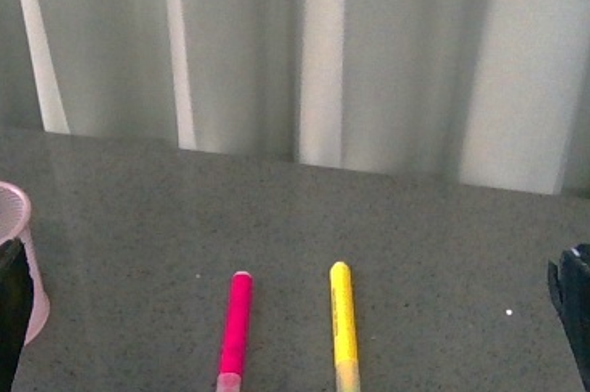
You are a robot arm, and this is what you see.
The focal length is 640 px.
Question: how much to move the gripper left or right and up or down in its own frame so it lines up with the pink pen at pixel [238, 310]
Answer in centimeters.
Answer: Left 0.2 cm, down 28.8 cm.

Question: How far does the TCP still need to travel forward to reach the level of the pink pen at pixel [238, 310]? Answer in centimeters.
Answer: 26.1 cm.

